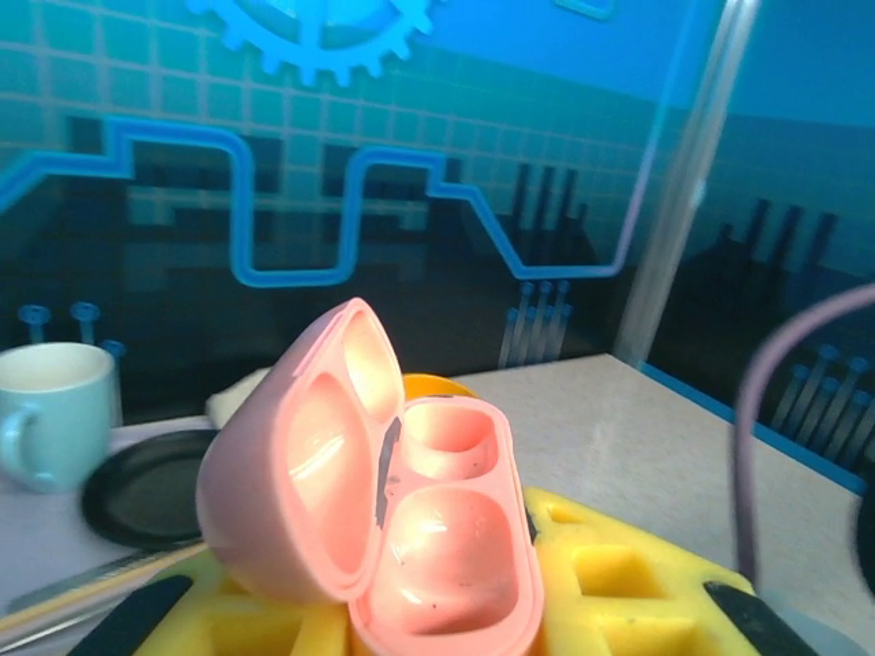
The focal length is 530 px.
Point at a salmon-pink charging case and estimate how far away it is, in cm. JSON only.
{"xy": [342, 492], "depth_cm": 6.4}
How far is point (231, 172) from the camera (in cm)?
50.0
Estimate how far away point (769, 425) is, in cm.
76.8
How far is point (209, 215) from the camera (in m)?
0.504
